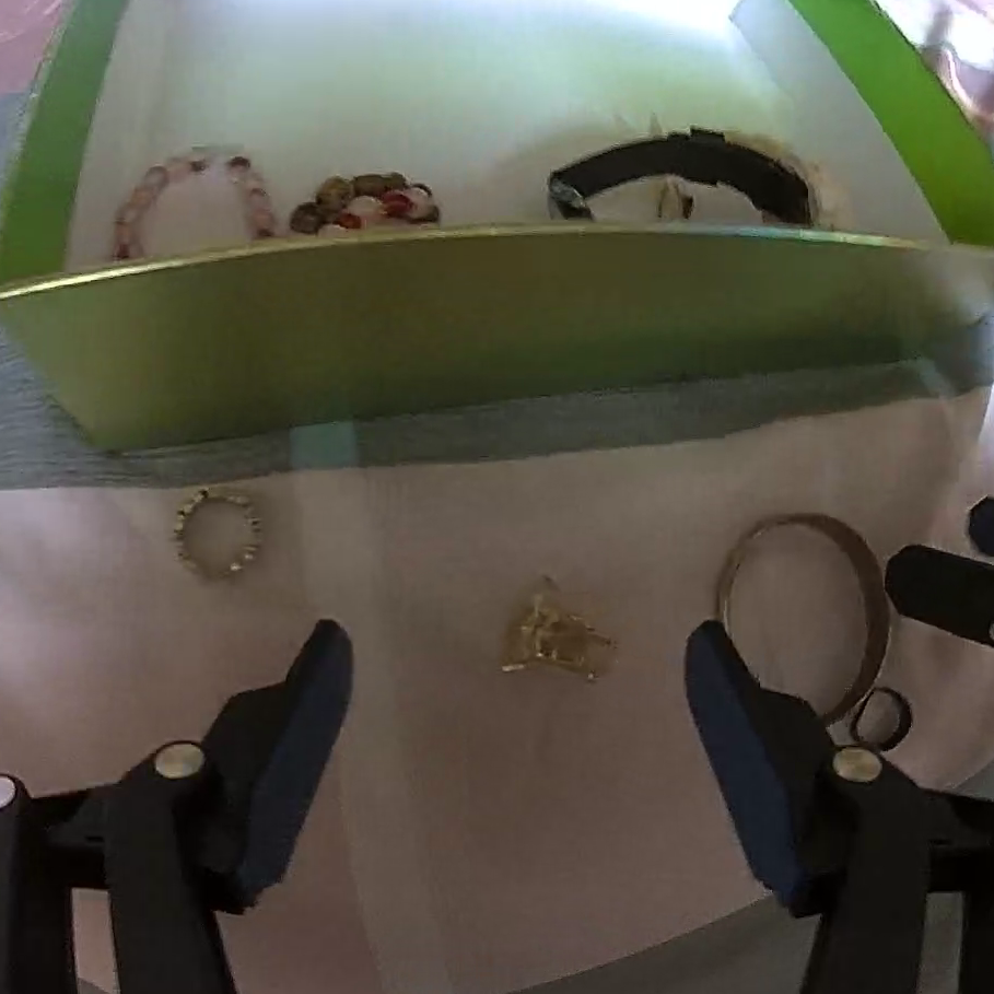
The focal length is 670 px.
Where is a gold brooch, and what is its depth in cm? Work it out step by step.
Location: (548, 635)
Opposite edges: (516, 614), (579, 675)
Size in pixels = √((579 − 516)² + (675 − 614)²) = 88 px
True size ≈ 2.1 cm
Distance from the camera = focal length × true size / size in pixels = 670 × 2.1 / 88 = 16.0 cm
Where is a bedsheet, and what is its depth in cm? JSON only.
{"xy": [517, 961], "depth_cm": 12.6}
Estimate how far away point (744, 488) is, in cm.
18.3
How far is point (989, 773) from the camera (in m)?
0.17
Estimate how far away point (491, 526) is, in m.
0.16
